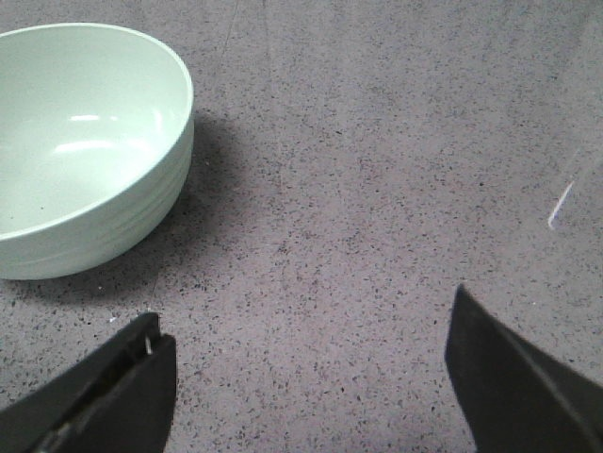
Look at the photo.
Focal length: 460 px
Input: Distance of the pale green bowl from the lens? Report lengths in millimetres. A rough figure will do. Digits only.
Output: 374
